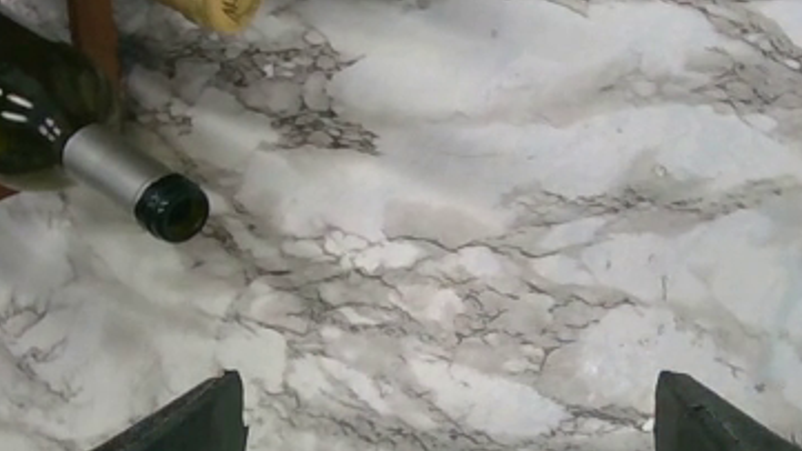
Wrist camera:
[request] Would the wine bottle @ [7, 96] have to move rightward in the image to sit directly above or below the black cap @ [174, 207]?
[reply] Yes.
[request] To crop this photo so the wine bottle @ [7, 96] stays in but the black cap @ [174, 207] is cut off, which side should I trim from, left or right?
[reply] Right.
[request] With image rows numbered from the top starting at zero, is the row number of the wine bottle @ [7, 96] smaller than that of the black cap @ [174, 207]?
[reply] Yes.
